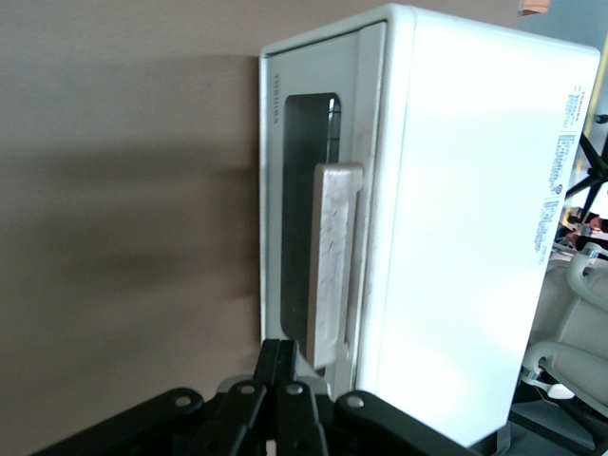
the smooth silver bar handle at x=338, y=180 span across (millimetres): 25
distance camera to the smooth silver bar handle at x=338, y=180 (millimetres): 207
